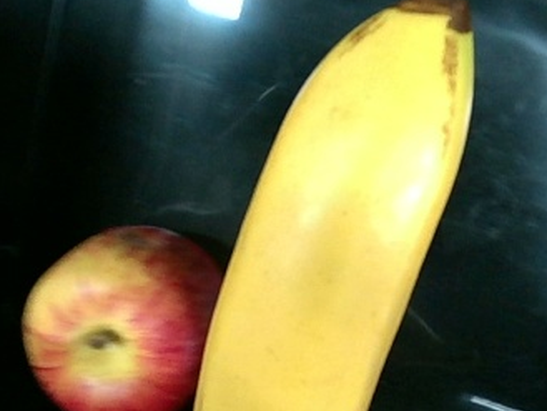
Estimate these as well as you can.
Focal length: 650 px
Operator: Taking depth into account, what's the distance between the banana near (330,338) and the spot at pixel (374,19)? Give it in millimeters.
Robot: About 58mm
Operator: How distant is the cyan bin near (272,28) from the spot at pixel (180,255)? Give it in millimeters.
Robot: No cyan bin visible
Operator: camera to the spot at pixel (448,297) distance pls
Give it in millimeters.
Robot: About 257mm
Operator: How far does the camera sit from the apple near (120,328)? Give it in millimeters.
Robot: About 220mm
